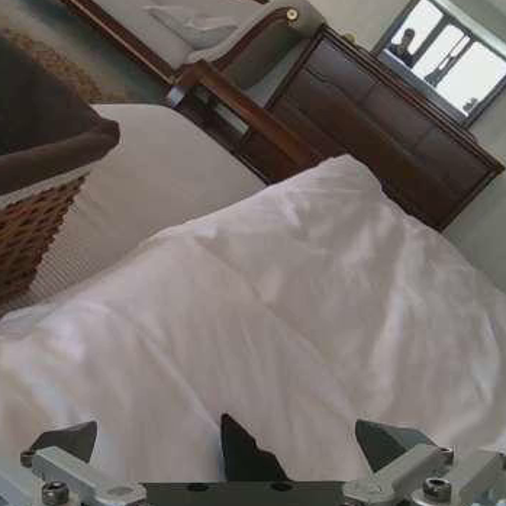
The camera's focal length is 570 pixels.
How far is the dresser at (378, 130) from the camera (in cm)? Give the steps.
Physical span ≈ 112.4 cm
Edge pixels: (295, 65), (468, 201)
Span in the image = √((468 - 295)² + (201 - 65)²) = 220 px
Depth = focal length × physical span / span in the image = 570 × 112.4 / 220 = 291.2 cm
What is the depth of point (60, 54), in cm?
286.4
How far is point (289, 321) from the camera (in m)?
0.561
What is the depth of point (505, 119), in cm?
310.9
